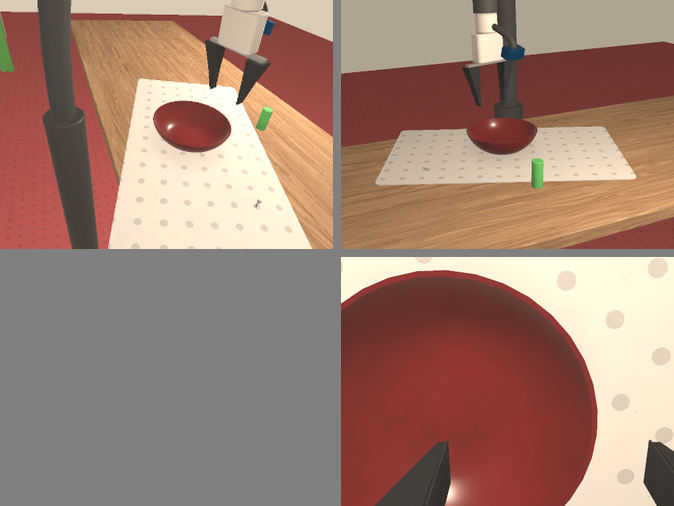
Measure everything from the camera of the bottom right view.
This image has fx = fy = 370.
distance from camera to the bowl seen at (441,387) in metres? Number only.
0.249
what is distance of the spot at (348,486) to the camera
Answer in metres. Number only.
0.232
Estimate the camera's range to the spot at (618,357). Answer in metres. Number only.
0.247
